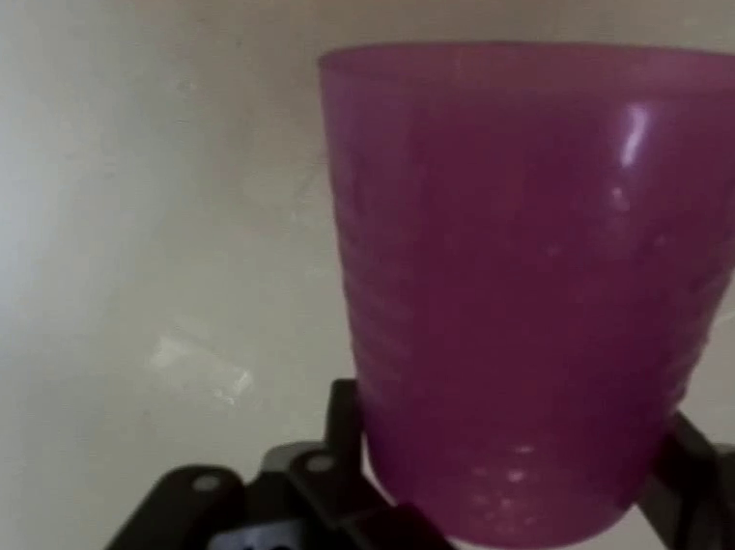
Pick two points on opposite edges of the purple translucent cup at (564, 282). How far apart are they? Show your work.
Real size ≈ 10.6 cm
Endpoints: (564, 44), (564, 544)
Apparent size = 544 − 44 = 500 px
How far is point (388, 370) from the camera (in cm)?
11.9
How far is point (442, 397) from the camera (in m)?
0.113
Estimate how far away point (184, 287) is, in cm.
24.1
